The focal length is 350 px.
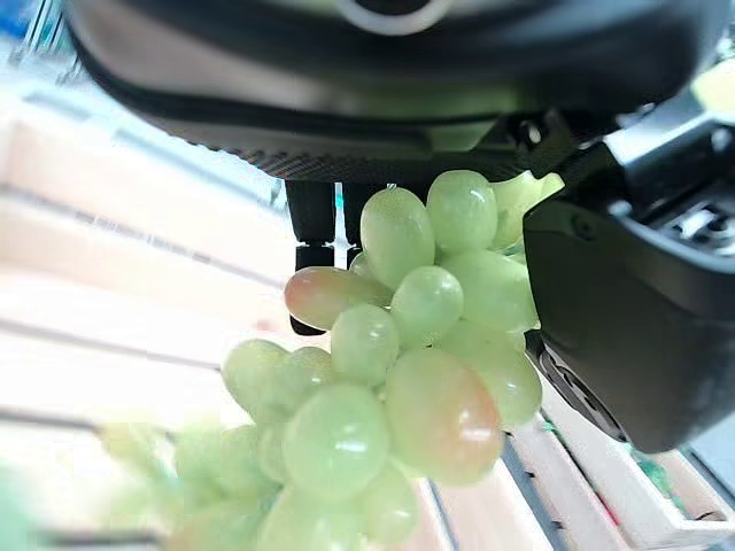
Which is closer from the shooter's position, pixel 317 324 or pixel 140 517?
pixel 317 324

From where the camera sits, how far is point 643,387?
7.0cm

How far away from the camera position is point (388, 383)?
78 millimetres

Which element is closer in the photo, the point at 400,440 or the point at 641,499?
the point at 400,440

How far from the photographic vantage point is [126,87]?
5.0cm

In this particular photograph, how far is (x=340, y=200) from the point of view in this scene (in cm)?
13.3

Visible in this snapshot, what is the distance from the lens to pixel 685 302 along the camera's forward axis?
0.054 m

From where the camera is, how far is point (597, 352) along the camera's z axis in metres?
0.075

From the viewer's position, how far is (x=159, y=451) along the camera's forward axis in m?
0.219

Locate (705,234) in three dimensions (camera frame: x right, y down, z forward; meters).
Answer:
(0.050, -0.008, 0.053)

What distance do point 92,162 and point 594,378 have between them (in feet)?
1.135

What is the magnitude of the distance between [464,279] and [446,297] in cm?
1.1

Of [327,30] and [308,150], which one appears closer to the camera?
[327,30]

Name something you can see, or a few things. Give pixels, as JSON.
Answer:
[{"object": "grapes", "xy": [407, 342]}]

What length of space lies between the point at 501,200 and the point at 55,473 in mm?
258

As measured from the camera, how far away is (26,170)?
0.798ft

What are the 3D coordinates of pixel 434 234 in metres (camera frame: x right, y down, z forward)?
(0.013, -0.014, 0.090)
